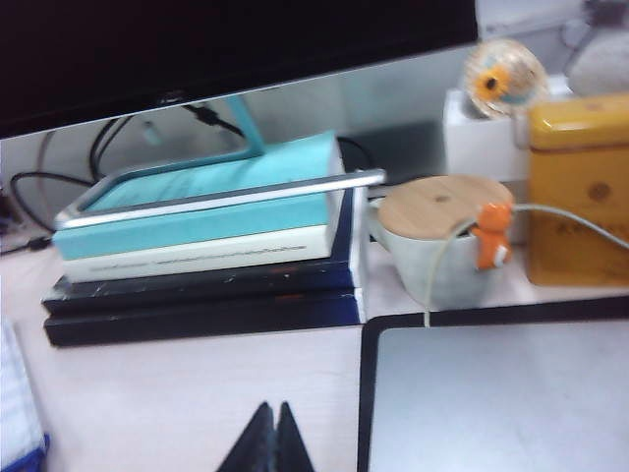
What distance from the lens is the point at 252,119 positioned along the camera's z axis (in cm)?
45.8

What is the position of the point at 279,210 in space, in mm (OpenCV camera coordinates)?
(-34, -20, 375)

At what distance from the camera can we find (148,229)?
394 millimetres

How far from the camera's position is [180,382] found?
342 millimetres

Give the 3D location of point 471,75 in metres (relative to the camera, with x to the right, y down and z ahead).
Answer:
(0.126, -0.133, 0.374)

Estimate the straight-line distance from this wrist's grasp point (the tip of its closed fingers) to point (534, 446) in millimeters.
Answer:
180

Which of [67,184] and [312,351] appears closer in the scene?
[312,351]

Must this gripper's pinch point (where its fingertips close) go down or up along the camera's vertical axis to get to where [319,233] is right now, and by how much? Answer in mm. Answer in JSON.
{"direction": "up", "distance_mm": 38}

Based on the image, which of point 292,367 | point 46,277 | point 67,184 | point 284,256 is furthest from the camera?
point 67,184

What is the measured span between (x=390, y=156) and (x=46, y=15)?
0.395 m

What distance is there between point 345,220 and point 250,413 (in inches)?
7.70

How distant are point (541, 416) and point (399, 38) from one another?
11.31 inches

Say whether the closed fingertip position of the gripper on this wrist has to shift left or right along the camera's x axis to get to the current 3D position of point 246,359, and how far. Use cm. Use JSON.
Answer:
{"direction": "left", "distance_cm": 4.9}

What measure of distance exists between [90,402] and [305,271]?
19.0cm

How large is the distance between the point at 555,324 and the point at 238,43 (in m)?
0.320

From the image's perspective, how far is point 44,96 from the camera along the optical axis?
0.407 metres

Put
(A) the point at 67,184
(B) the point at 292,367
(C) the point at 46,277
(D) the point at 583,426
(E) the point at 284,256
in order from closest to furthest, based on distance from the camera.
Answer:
(D) the point at 583,426 < (B) the point at 292,367 < (E) the point at 284,256 < (C) the point at 46,277 < (A) the point at 67,184

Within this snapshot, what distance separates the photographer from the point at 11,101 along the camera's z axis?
41.2cm

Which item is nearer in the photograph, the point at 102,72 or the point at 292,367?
the point at 292,367

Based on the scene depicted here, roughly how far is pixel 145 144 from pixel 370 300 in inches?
13.87

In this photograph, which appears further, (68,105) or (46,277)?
(46,277)

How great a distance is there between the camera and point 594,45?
0.359m

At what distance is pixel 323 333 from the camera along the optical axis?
14.13 inches

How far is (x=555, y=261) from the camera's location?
0.346 metres

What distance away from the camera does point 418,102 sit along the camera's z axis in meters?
0.552

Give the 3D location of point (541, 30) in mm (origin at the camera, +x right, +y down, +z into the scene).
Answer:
(266, -245, 541)

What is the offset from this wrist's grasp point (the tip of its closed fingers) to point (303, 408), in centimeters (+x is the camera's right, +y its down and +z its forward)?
(-0.2, 7.8, 20.2)
